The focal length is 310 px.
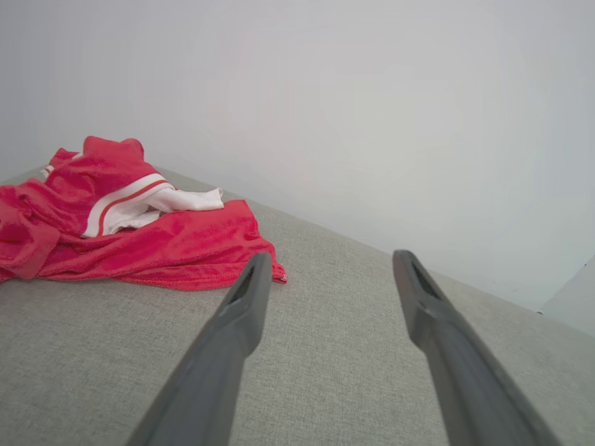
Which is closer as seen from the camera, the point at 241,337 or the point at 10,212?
the point at 241,337

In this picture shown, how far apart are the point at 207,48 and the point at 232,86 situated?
0.227 ft

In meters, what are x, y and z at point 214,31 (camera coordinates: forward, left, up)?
(0.494, 0.134, 0.309)

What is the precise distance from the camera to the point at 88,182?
0.873 feet

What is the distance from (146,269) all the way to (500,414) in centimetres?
27.6

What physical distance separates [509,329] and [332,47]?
1.636ft

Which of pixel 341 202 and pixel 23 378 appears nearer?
pixel 23 378

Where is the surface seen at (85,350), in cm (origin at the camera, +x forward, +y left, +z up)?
(22.5, 14.7, -8.9)

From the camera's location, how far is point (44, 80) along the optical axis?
0.574m

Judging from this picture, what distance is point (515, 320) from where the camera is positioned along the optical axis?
15.95 inches

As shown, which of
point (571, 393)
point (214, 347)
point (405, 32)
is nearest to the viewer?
point (214, 347)

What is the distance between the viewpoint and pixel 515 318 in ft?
1.340

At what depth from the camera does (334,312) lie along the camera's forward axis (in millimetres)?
314

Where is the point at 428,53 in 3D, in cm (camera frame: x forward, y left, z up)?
(46.5, -21.3, 27.8)

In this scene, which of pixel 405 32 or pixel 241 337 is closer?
pixel 241 337

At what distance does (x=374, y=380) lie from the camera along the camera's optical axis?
0.263m

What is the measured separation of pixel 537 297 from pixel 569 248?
0.151 metres

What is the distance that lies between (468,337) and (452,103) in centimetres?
54.7

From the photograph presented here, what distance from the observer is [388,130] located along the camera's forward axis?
0.534m

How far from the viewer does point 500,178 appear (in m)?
0.553

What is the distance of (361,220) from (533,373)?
38.6 cm

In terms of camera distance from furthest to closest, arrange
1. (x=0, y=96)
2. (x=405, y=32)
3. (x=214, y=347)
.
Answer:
(x=0, y=96) → (x=405, y=32) → (x=214, y=347)

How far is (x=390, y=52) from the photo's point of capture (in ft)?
1.548
